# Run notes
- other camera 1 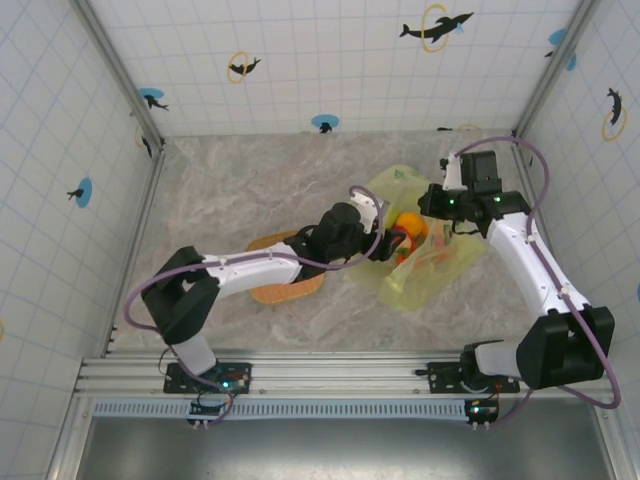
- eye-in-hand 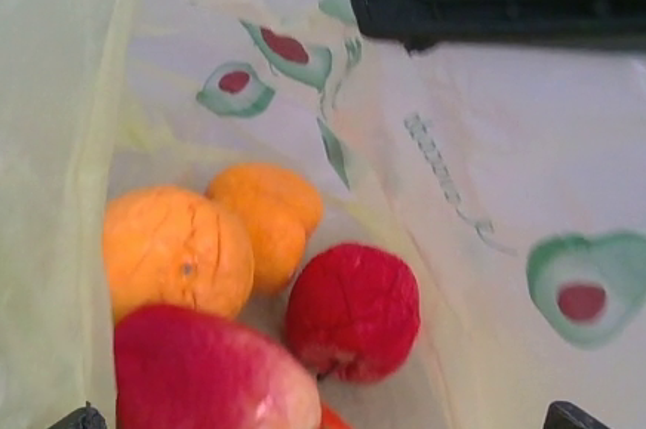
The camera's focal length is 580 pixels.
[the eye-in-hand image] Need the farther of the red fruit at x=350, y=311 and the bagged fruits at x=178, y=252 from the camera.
It would be the red fruit.
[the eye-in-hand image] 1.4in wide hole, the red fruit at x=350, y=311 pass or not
no
